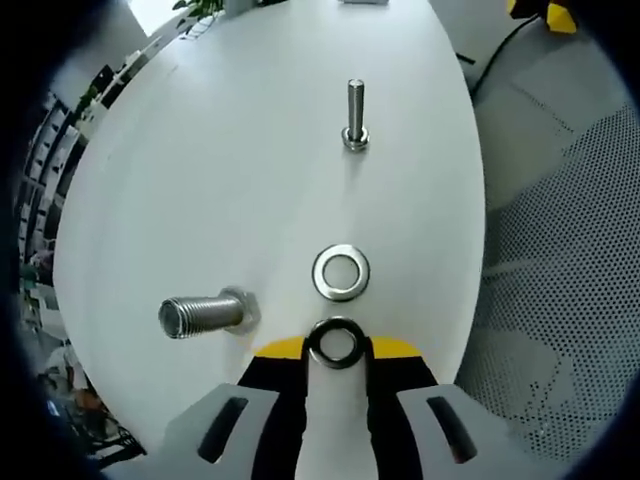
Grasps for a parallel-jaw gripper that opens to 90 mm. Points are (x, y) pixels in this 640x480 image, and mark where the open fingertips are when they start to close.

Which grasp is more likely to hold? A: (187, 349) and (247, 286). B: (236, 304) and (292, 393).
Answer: A

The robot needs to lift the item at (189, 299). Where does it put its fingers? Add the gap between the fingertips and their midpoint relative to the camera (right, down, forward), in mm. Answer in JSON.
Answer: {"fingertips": [[192, 271], [227, 359]], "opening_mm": 54, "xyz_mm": [-69, 39, 98]}

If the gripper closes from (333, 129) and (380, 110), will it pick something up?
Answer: Yes

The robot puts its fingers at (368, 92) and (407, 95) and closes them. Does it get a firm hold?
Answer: No

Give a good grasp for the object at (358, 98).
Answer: [[333, 112], [378, 113]]

